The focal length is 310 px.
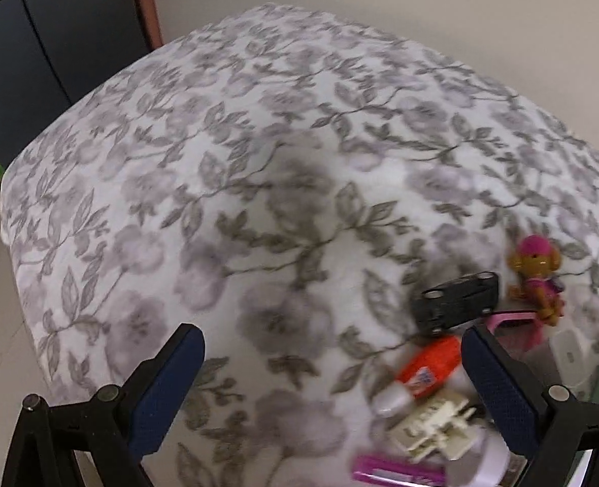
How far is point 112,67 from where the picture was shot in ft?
3.457

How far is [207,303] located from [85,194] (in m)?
0.232

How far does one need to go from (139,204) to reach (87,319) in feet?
0.425

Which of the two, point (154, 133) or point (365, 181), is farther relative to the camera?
point (154, 133)

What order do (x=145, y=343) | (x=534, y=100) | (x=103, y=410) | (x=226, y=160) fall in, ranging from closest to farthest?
(x=103, y=410)
(x=145, y=343)
(x=226, y=160)
(x=534, y=100)

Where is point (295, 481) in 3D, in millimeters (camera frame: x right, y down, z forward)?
(-7, 165, 172)

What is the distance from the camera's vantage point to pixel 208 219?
282mm

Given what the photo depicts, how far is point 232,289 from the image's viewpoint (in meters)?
0.246

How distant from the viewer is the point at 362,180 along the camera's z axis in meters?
0.289

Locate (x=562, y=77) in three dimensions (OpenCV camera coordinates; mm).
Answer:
(392, -255, 296)

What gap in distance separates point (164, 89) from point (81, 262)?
292 mm

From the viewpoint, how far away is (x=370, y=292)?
23.7cm

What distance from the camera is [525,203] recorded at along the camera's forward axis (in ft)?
0.861

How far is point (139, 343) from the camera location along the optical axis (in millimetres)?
228

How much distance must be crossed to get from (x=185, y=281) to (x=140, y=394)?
0.619 ft

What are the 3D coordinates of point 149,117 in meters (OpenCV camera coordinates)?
(-0.214, -0.174, 0.376)

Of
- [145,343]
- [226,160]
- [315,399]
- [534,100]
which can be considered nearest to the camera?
[315,399]

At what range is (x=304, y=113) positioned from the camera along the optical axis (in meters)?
0.347

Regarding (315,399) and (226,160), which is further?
(226,160)

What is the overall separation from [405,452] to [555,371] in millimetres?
118

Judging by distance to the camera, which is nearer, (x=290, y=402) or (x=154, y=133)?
(x=290, y=402)

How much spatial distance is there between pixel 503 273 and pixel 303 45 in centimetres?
44.7

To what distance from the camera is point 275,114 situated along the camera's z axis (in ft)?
1.148
